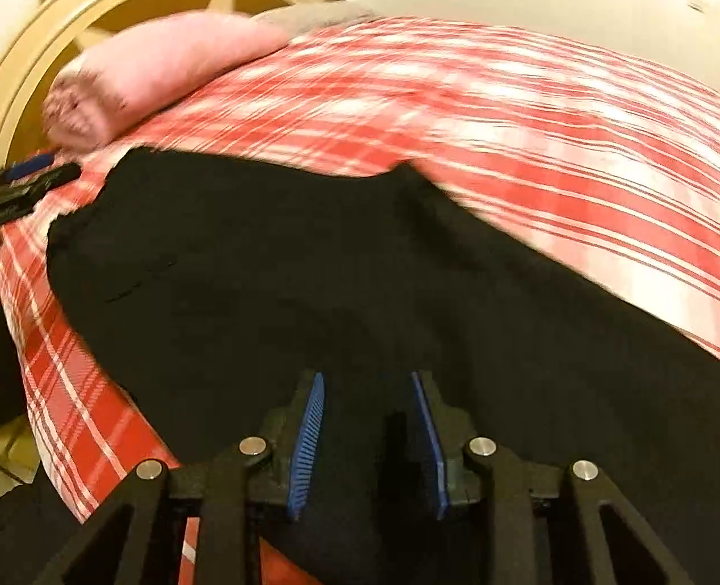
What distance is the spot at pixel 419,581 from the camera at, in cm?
It's 8.4 cm away.
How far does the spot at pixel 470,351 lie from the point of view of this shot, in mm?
137 mm or so.
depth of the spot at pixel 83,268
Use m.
The depth is 0.205 m.
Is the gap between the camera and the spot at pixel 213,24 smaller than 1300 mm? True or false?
True
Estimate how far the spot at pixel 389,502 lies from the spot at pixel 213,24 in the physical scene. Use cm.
Close to 83.5 cm.
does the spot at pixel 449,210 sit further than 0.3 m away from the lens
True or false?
False
